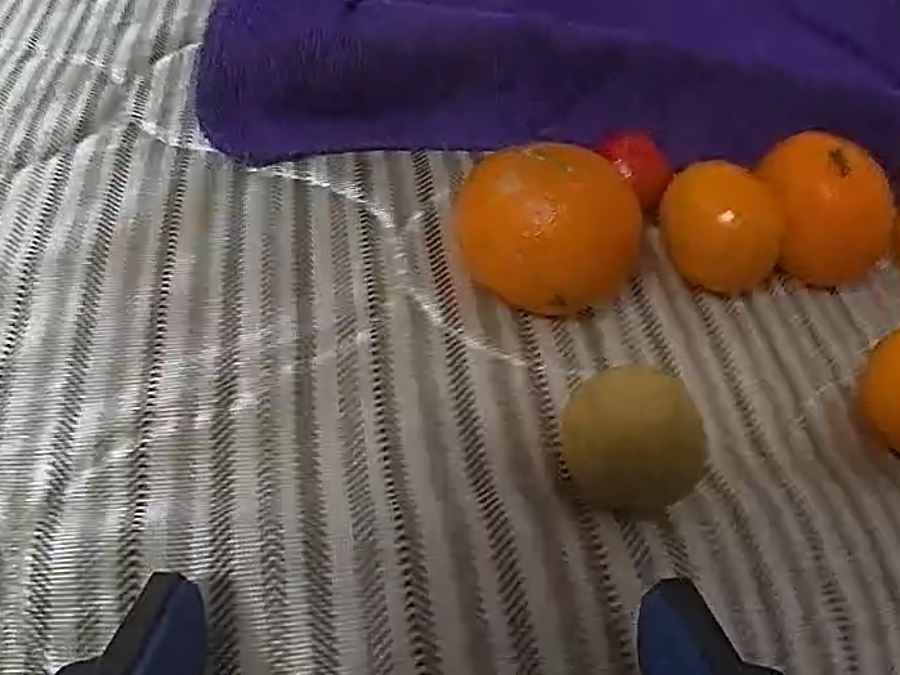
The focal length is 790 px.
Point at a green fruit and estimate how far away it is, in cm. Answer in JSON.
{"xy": [631, 436], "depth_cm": 13.3}
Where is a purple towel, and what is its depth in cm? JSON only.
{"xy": [510, 35], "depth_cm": 18.8}
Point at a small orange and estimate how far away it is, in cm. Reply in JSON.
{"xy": [717, 220], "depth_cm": 17.3}
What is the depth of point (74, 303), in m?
0.16
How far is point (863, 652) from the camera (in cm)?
12.9
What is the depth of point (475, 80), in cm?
19.4
